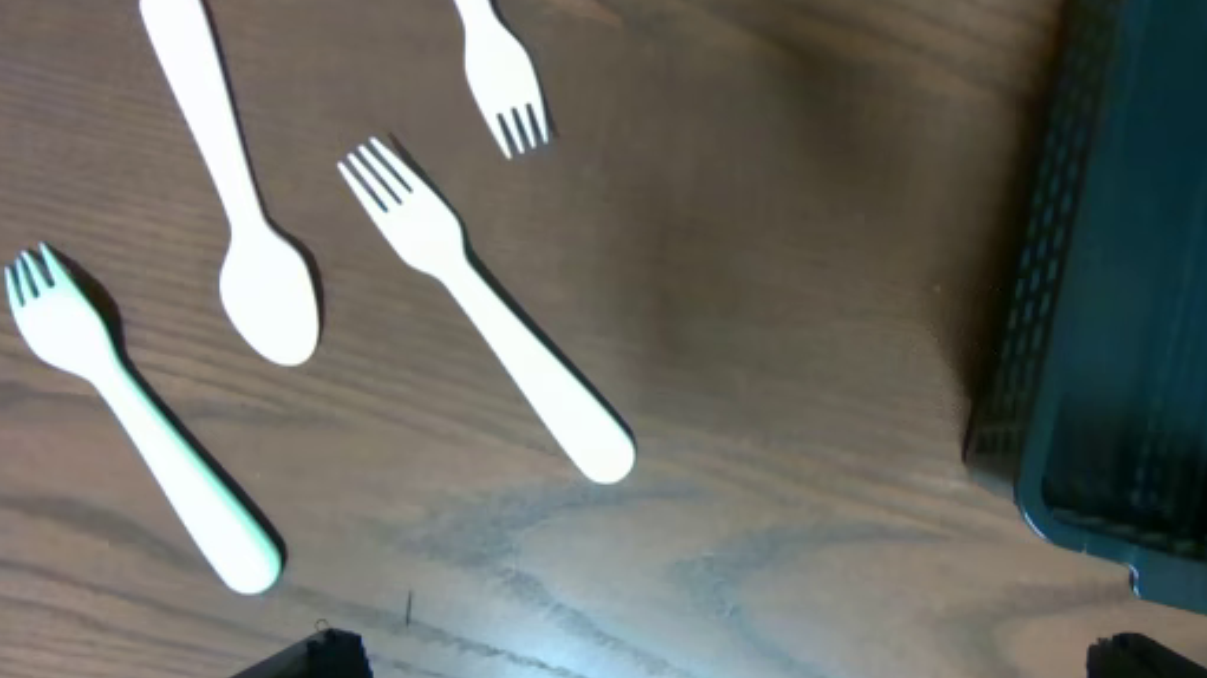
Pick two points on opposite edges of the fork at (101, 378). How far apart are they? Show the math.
Physical size ≈ 15.7 cm
Endpoints: (14, 263), (263, 590)
Size in the image = sqrt((263 - 14)^2 + (590 - 263)^2) = 411 px
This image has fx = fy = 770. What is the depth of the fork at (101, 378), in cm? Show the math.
Distance = focal length * physical size / size in the image = 770 * 15.7 / 411 = 29.4 cm
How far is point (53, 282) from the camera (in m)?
0.290
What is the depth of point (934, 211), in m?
0.317
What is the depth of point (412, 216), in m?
0.300
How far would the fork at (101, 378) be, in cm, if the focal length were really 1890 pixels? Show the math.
Distance = focal length * physical size / size in the image = 1890 * 15.7 / 411 = 72.2 cm
